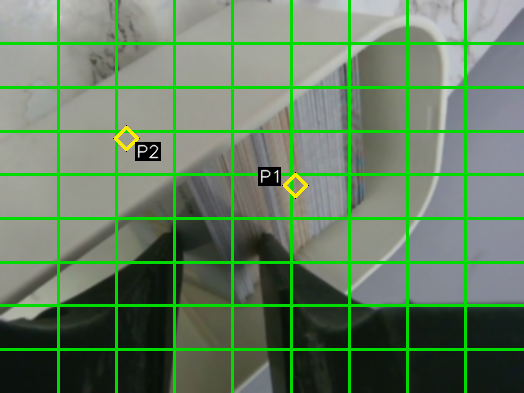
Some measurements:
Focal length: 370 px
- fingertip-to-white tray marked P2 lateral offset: left: 0.9 inches
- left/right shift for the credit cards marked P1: right: 1.1 inches
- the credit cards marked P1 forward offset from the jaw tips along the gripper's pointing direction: 0.4 inches
